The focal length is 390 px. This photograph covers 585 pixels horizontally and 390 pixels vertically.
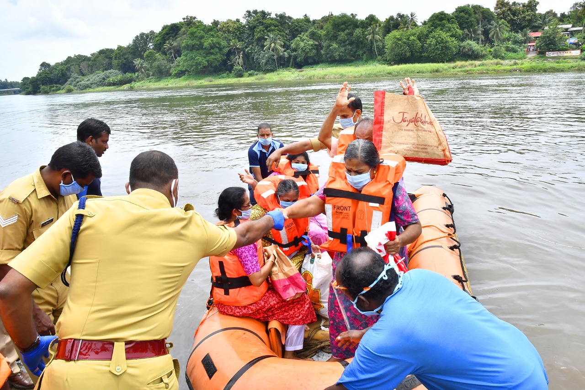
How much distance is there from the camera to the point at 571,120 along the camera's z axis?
13.2 meters

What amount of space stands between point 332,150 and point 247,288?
2216 mm

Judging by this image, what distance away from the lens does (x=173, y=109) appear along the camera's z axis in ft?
85.5

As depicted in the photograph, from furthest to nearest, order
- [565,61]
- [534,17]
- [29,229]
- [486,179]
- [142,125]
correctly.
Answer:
[534,17]
[565,61]
[142,125]
[486,179]
[29,229]

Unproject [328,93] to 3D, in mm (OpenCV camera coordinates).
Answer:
(2448, -6891, 26391)

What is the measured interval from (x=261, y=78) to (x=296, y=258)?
5539 centimetres

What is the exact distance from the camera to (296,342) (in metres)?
3.62

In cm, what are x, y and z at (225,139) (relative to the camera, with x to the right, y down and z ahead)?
(-261, -216, 1498)

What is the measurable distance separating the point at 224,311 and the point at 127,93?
5755cm

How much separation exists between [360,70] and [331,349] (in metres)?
46.3

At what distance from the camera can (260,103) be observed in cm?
2498

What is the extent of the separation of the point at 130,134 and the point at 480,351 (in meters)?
18.1

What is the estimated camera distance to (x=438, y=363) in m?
1.83

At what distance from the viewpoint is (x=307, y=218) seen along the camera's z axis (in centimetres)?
435

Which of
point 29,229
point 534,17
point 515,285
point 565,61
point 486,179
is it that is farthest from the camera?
point 534,17

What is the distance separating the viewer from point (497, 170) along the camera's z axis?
9156 millimetres

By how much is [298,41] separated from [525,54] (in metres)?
31.6

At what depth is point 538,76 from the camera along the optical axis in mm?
28547

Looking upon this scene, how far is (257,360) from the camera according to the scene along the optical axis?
2.91m

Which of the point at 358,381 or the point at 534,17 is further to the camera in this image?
the point at 534,17

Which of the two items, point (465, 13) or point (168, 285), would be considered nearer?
point (168, 285)

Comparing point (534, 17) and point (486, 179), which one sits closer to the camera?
point (486, 179)

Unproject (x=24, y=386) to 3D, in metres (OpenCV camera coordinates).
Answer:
(-2.34, 1.67, 3.38)
